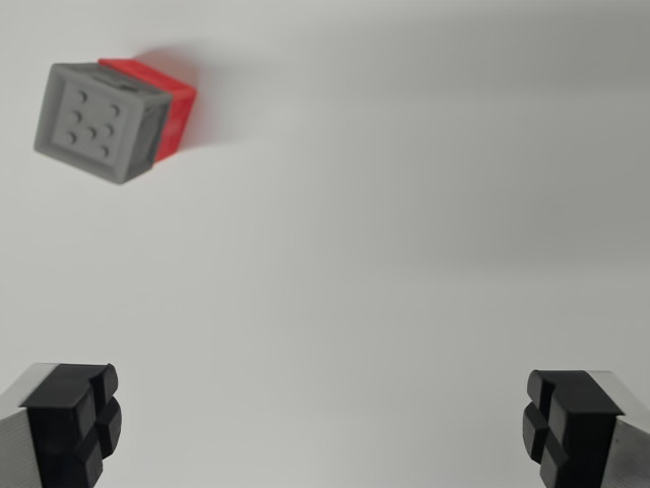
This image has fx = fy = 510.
Tell me whether the grey cube located at column 96, row 122 is closer to the camera than the white counter located at column 406, row 224.
Yep
hey which is further back, the red cube located at column 173, row 107 or the spot at pixel column 223, row 255
Answer in a sentence.
That would be the spot at pixel column 223, row 255.
The spot at pixel column 324, row 414 is how far from the camera in centimetres? Tell me briefly.
Maybe 48.7 cm.
what's the real distance the spot at pixel column 431, row 285 to the spot at pixel column 316, row 270
Measure in centimetres. Tell me briefly.
Best guess: 9.9 cm.
